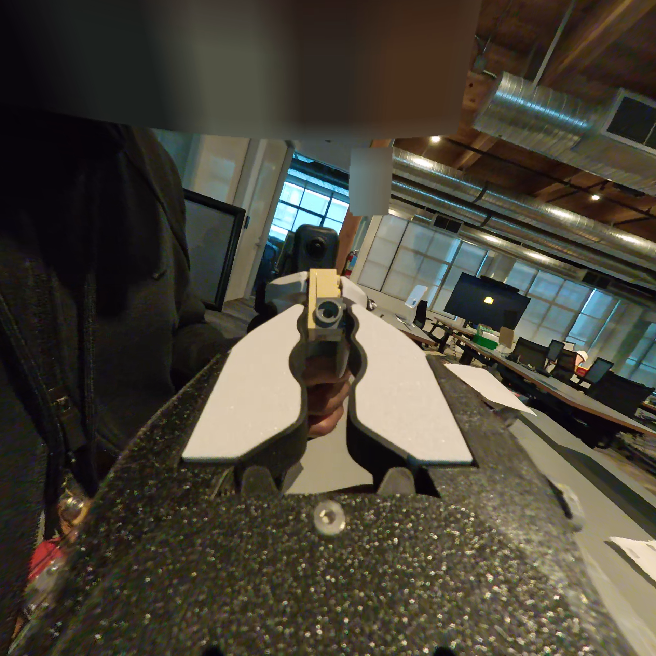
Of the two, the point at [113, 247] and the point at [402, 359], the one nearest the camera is the point at [402, 359].
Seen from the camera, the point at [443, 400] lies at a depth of 7.9 centimetres.
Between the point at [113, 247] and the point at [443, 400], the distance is 23.4 centimetres.
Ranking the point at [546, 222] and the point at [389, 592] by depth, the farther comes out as the point at [546, 222].
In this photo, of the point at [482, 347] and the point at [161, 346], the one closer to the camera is the point at [161, 346].
